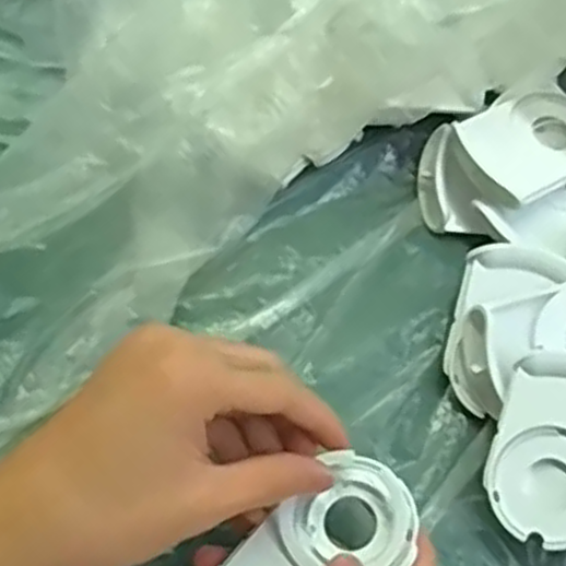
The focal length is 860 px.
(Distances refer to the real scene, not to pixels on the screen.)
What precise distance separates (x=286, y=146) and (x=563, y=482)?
20.3 cm

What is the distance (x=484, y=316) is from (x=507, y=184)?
0.250 ft

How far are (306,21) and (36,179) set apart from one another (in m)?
0.146

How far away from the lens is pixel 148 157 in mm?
402

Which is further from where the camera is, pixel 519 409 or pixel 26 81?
pixel 26 81

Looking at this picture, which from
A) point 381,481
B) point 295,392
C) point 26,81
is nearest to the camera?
point 295,392

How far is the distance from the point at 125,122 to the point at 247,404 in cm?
16.9

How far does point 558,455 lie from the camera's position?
14.92 inches

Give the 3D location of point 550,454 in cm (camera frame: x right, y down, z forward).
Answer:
(12.0, 7.7, 38.0)

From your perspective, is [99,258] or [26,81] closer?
[99,258]

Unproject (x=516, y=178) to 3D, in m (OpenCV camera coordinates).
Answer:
(0.120, -0.054, 0.433)

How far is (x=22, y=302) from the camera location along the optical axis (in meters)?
0.404

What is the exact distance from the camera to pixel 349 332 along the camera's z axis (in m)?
0.415

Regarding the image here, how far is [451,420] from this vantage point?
16.45 inches

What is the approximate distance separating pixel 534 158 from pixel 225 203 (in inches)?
6.41

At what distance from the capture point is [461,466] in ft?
1.319

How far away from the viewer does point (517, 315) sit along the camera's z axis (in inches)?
15.87

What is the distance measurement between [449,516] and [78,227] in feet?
0.709

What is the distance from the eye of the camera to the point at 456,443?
410 millimetres

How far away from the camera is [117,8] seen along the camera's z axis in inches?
18.55

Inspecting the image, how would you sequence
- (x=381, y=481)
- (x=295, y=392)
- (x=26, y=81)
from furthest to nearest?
(x=26, y=81) → (x=381, y=481) → (x=295, y=392)

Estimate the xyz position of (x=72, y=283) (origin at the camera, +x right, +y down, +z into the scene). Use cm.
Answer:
(-9.8, 0.0, 40.9)

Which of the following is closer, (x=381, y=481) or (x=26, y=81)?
(x=381, y=481)
